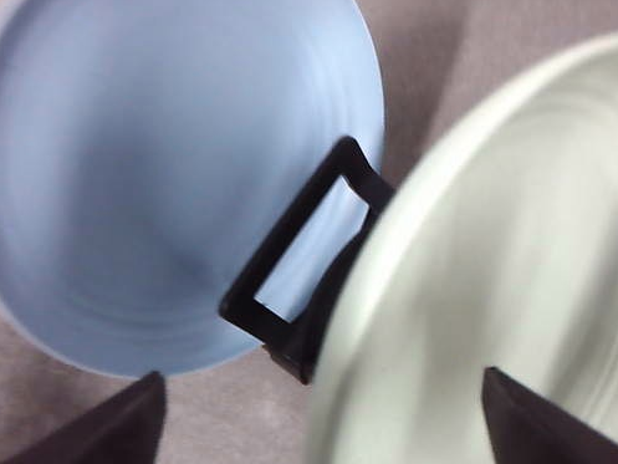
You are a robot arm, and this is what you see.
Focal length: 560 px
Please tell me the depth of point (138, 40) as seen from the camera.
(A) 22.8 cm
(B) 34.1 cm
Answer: (A) 22.8 cm
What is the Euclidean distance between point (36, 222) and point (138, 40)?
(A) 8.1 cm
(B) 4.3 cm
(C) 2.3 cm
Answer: (A) 8.1 cm
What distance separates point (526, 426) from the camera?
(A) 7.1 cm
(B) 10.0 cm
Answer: (B) 10.0 cm
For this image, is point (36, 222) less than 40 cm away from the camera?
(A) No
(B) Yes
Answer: (B) Yes
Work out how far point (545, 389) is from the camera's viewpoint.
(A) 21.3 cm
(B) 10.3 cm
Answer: (A) 21.3 cm
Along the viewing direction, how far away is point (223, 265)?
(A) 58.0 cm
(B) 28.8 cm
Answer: (B) 28.8 cm
